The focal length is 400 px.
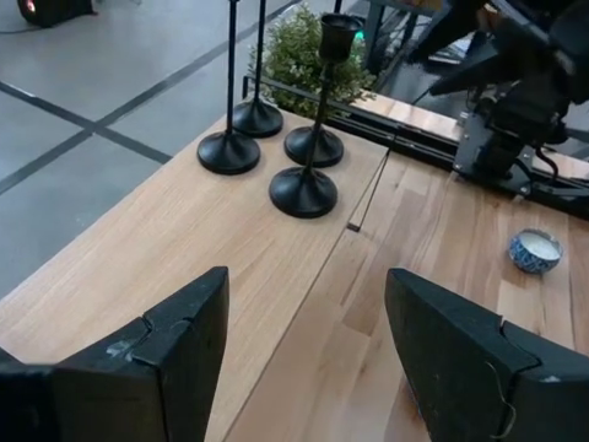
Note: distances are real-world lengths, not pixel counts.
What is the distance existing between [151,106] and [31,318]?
2220 millimetres

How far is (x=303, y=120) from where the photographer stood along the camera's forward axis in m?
0.513

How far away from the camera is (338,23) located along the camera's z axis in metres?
0.300

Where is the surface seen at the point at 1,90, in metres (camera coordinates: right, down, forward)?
(-1.697, -0.758, 2.202)

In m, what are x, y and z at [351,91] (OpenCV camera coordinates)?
(0.084, -0.193, 0.599)

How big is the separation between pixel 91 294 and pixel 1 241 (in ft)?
5.057

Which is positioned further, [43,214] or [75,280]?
[43,214]

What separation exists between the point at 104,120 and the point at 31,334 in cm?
212.7

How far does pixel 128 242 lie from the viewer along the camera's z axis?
1.119ft

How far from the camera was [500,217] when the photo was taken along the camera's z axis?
2.192 ft

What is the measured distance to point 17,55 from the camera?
2.483 metres

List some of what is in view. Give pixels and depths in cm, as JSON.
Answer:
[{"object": "holders", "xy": [228, 152], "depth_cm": 42.7}]

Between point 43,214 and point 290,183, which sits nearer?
point 290,183

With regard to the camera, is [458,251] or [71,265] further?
[458,251]

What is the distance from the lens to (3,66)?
7.773 feet

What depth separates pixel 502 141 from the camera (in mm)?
675

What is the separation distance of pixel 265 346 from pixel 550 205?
633mm

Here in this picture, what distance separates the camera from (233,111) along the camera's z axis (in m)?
0.479
